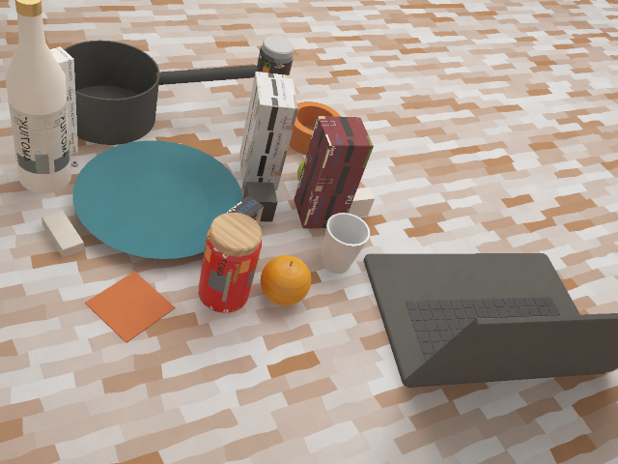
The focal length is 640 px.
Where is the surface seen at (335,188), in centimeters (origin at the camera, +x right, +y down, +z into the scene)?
(4.1, -6.7, 99.9)

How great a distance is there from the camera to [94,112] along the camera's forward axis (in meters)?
1.03

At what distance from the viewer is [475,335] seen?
738 mm

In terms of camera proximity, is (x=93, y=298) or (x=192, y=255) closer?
(x=93, y=298)

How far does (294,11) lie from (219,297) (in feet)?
3.00

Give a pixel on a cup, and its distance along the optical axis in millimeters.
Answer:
(347, 232), 1006 millimeters

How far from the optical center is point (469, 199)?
1203 mm

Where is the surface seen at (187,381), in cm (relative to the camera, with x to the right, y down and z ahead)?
(-15.5, 19.1, 82.3)

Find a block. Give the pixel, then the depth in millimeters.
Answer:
(63,233), 916 millimeters

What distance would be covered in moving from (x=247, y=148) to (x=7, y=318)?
17.46 inches

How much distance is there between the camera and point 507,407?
2.971 feet

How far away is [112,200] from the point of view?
1.00 metres

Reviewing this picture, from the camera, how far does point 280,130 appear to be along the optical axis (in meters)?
1.01

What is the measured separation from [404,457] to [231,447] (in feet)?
0.72

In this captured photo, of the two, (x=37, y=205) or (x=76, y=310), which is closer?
(x=76, y=310)

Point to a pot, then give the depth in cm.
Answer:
(124,80), 117.9 cm

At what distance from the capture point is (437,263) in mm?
1052

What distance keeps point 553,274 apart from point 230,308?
0.57 meters

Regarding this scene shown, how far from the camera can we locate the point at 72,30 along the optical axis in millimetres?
1285

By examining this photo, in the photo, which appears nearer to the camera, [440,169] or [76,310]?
[76,310]

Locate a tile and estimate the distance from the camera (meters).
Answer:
(129,306), 0.876 meters
